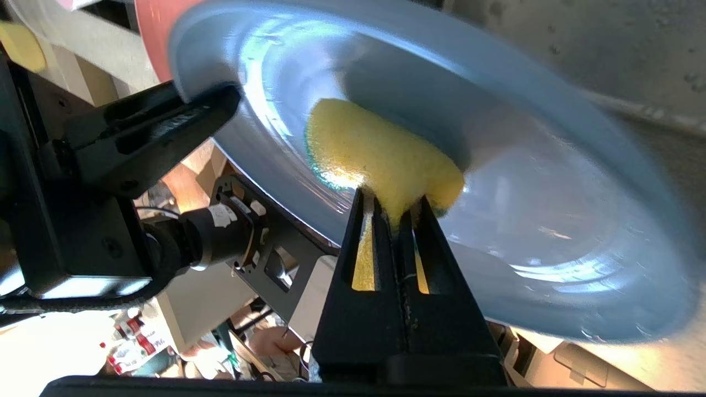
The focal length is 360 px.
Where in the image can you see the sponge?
[369,148]

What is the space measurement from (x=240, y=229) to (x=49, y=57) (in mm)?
753

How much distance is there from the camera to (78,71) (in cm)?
86.1

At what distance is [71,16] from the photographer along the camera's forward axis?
592mm

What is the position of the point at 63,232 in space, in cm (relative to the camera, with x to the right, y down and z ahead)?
(-12.0, 1.4, 14.6)

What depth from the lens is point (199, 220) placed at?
0.47m

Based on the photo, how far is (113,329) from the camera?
142.8 cm

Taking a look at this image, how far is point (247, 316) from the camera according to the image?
2.02 m

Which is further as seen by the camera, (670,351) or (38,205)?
(670,351)

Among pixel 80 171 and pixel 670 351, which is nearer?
pixel 80 171

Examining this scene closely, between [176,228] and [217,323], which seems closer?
[176,228]

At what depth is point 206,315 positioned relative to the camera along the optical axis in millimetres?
1555

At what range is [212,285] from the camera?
1.57 metres

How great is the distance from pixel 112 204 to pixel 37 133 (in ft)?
0.14

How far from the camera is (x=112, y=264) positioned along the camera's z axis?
16.0 centimetres

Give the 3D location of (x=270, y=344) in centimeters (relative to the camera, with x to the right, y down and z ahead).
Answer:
(-43.7, 75.5, 185.2)

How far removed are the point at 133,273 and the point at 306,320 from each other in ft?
1.15

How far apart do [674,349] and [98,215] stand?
0.34 metres

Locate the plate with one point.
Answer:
(551, 182)
